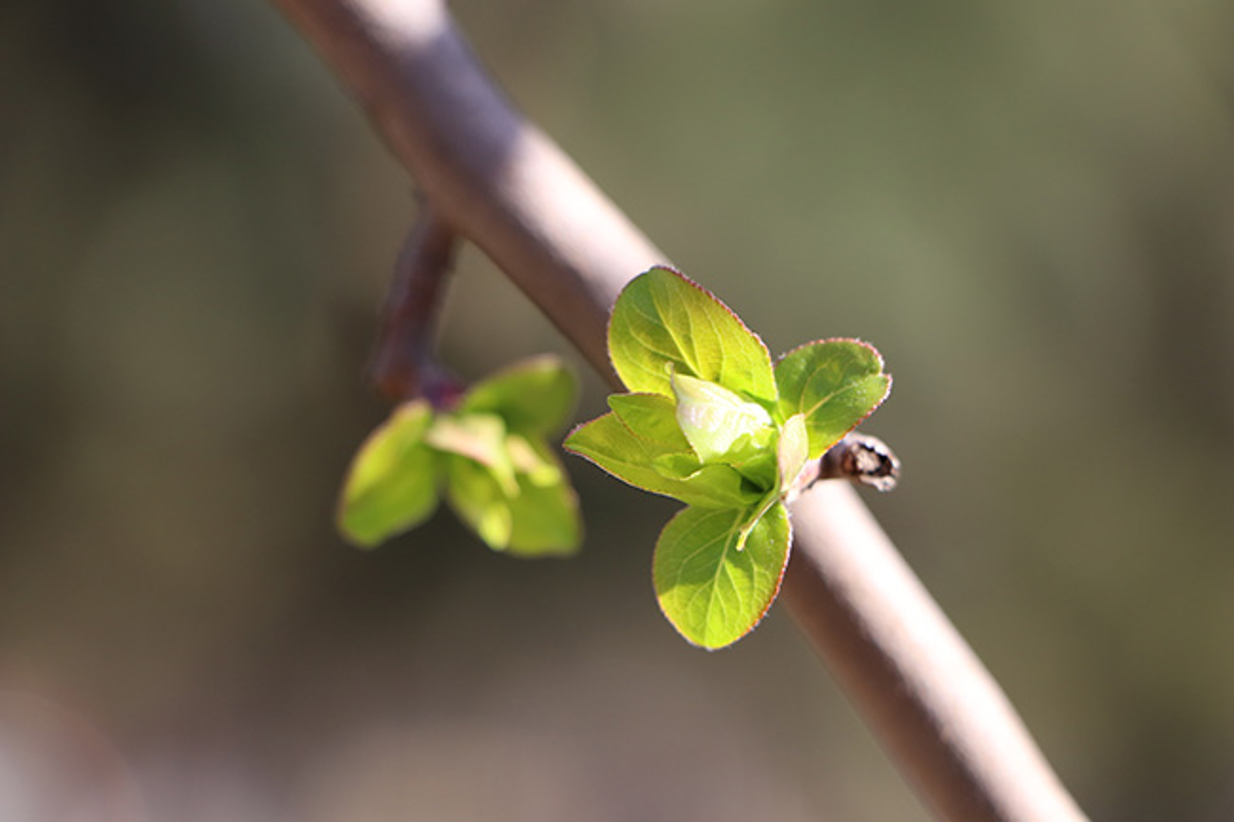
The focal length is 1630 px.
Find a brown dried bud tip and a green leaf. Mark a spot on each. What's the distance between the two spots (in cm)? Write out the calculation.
Brown dried bud tip: pixel (860, 462), depth ≈ 10.6 cm
Green leaf: pixel (655, 458), depth ≈ 10.5 cm
Difference across the image ≈ 1.3 cm
Depth difference = 10.6 - 10.5 = 0.1 cm
Total distance = √(difference across the image² + depth difference²) = √(1.3² + 0.1²) = 1.3 cm
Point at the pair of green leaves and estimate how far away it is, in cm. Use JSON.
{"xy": [718, 443], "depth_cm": 10.2}
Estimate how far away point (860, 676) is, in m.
0.11
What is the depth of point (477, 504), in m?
0.15
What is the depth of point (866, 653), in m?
0.11
